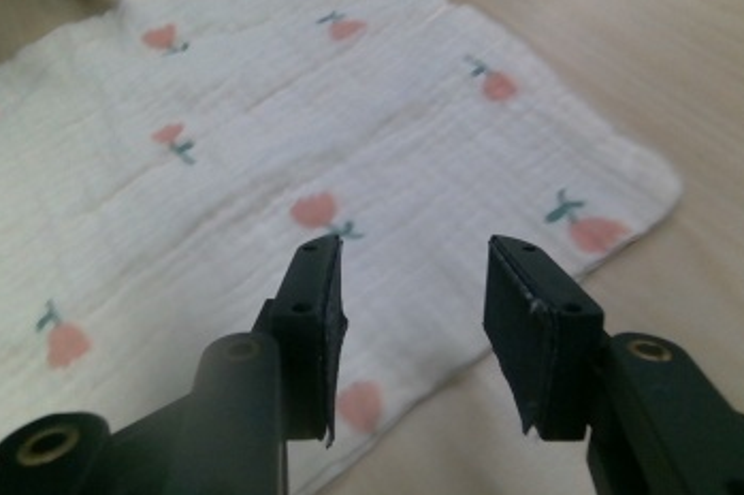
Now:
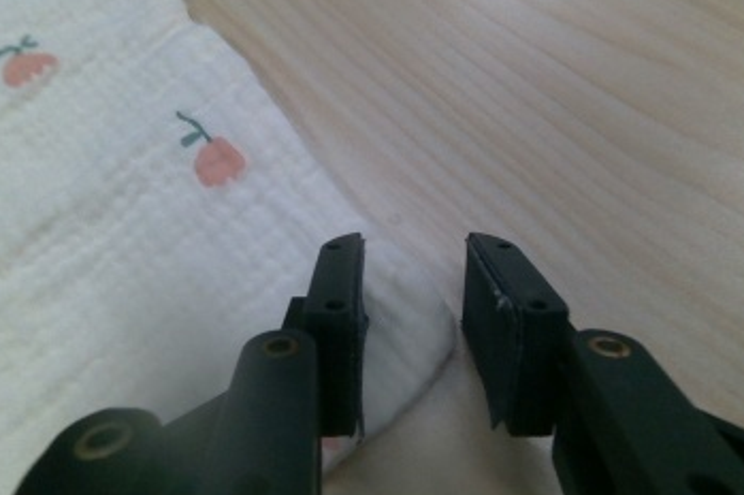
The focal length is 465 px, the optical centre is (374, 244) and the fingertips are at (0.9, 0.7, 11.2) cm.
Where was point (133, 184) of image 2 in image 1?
[441, 98]
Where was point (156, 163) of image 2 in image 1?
[456, 85]
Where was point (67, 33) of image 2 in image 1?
[364, 9]
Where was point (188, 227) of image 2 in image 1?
[485, 124]
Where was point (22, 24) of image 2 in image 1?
[327, 4]
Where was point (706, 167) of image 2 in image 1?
out of view
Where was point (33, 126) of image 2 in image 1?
[354, 65]
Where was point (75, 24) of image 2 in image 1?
[366, 4]
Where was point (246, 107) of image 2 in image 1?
[513, 54]
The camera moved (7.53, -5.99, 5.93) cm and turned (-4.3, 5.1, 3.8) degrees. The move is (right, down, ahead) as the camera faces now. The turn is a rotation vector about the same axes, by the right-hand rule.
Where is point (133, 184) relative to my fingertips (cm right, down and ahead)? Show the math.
In image 1: (441, 98)
Lens distortion: small
Without the rotation = (441, 98) rotated by (4.3, -5.1, -3.8) degrees = (389, 57)
Parallax in x = 389 - 133 = 256 px
Pixels from centre = 389 - 374 = 15 px
Depth = (focal length * move right - pixels from centre * move ahead) / parallax = (465 * 7.53 - 15 * 5.93) / 256 = (3501.45 - 88.95) / 256 = 3412.5 / 256 = 13.3 cm
Right of the camera = (x - centre x) * depth / focal length = (133 - 374) * 13.3 / 465 = -6.9 cm
Down from the camera = (y - centre y) * depth / focal length = (184 - 244) * 13.3 / 465 = -1.7 cm
From the fingertips = (right, down, depth) - fingertips = (-6.9, -1.7, 13.3) - (0.9, 0.7, 11.2) = (-7.8, -2.4, 2.1) cm
Would closing now pinch that exact spot? no
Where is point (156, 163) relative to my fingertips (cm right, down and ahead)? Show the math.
In image 1: (456, 85)
Lens distortion: small
Without the rotation = (456, 85) rotated by (4.3, -5.1, -3.8) degrees = (404, 43)
Parallax in x = 404 - 156 = 248 px
Pixels from centre = 404 - 374 = 30 px
Depth = (focal length * move right - pixels from centre * move ahead) / parallax = (465 * 7.53 - 30 * 5.93) / 248 = (3501.45 - 177.9) / 248 = 3323.55 / 248 = 13.4 cm
Right of the camera = (x - centre x) * depth / focal length = (156 - 374) * 13.4 / 465 = -6.3 cm
Down from the camera = (y - centre y) * depth / focal length = (163 - 244) * 13.4 / 465 = -2.3 cm
From the fingertips = (right, down, depth) - fingertips = (-6.3, -2.3, 13.4) - (0.9, 0.7, 11.2) = (-7.2, -3.0, 2.2) cm
Would closing now pinch that exact spot? no
